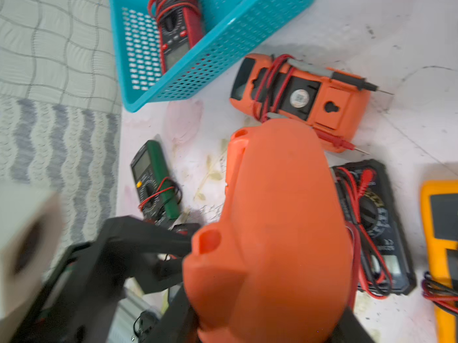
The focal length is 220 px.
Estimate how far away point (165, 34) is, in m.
0.387
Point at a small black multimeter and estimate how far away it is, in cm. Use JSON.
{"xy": [160, 208], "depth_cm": 39.9}
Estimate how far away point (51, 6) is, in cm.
50.2
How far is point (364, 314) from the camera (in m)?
0.241
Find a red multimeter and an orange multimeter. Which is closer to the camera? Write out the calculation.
Red multimeter: at (180, 26), depth ≈ 36.9 cm
Orange multimeter: at (324, 96), depth ≈ 24.2 cm
Compare the depths: 24.2 < 36.9
Answer: orange multimeter
